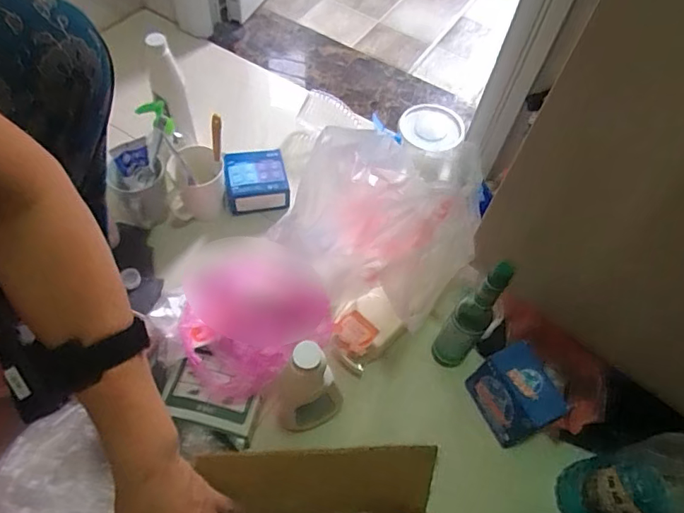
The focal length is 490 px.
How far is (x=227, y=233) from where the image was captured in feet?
2.787

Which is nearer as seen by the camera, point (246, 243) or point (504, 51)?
point (504, 51)

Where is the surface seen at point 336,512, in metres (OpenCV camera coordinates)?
(-0.005, 0.250, 0.483)

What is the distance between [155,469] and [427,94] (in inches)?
35.80

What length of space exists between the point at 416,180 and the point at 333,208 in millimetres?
117

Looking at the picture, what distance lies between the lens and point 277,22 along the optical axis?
1139mm

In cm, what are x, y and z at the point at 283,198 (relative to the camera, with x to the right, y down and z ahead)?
(-9.6, -9.5, 81.7)

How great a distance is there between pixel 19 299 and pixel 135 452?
13.4 cm

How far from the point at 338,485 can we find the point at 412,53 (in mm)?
973

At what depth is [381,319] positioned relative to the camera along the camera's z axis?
0.748m

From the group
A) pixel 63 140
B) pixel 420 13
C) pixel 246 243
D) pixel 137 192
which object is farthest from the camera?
pixel 420 13

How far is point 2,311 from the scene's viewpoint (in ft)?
1.782

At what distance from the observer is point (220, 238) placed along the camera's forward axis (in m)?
0.851

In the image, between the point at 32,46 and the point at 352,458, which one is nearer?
the point at 32,46

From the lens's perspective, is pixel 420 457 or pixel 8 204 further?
pixel 420 457

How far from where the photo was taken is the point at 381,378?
2.463ft

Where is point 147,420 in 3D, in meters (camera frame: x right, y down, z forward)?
(-0.142, 0.120, 0.361)

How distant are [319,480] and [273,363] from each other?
0.166 metres

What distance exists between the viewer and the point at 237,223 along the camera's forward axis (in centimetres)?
84.7

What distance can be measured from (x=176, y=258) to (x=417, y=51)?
0.725 meters

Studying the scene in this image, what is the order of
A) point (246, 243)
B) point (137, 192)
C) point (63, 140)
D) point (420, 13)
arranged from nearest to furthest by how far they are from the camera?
point (63, 140) → point (137, 192) → point (246, 243) → point (420, 13)

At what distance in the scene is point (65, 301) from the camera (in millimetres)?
334

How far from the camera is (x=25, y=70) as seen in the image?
34.8 cm
